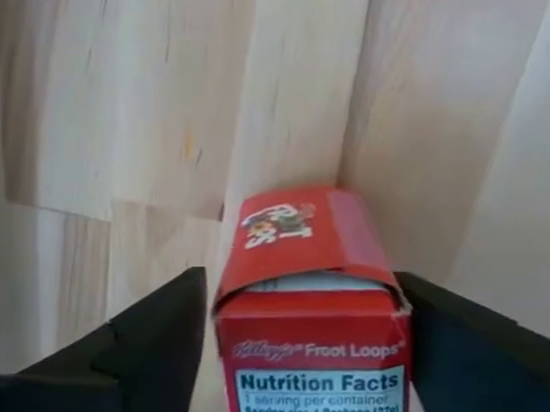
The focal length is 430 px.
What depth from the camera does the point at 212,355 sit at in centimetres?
18.3

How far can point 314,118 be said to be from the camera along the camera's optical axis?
14.7 centimetres

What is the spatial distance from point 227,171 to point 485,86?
8.9 centimetres

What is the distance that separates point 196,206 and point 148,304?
0.080m

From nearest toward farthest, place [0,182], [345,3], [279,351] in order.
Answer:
1. [279,351]
2. [345,3]
3. [0,182]

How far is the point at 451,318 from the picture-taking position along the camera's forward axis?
79mm

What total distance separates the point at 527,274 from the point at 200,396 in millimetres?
142

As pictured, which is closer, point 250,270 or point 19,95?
point 250,270

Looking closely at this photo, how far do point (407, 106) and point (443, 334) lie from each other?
3.33 inches

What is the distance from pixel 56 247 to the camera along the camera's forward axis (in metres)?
0.172

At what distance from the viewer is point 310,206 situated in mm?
126

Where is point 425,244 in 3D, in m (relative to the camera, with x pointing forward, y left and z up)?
(0.159, -0.054, -0.014)

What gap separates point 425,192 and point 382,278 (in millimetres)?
70

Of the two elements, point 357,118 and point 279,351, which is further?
point 357,118

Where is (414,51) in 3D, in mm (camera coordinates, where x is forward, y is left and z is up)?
(138, -44, 49)

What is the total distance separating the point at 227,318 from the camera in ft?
0.287

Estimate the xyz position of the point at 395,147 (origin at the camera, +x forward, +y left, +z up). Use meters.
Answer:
(0.148, -0.041, 0.020)

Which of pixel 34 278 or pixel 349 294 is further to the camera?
pixel 34 278

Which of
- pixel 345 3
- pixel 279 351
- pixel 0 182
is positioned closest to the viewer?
pixel 279 351

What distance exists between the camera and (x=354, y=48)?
139 mm

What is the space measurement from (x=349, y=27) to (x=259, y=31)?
0.028 m

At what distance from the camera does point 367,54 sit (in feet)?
0.457

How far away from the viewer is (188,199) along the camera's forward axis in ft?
0.526
